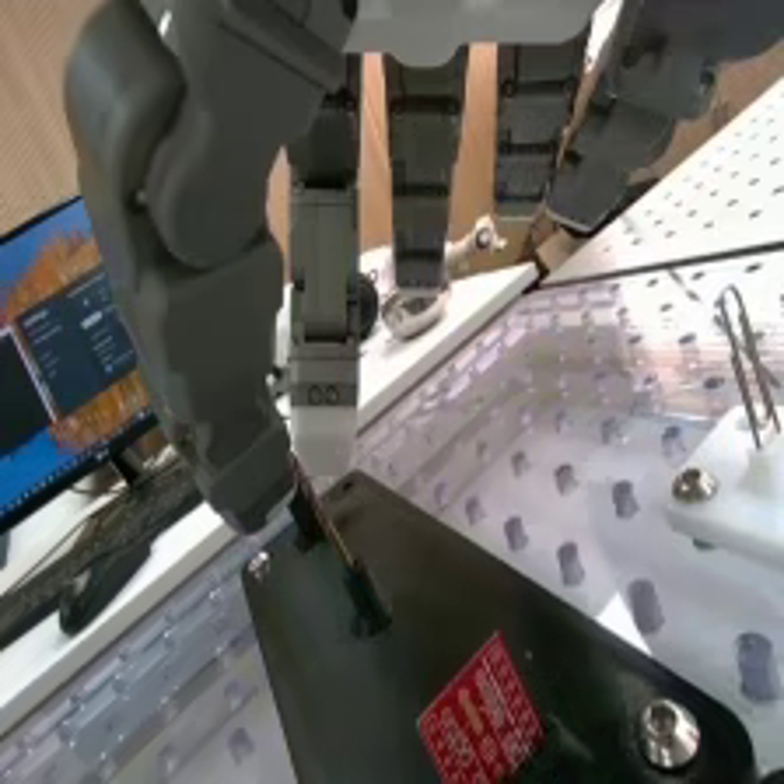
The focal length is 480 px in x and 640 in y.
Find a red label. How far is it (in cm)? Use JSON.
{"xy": [484, 726], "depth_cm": 8.4}
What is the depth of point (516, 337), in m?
0.299
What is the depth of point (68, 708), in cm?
22.8
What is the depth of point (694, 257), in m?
0.252
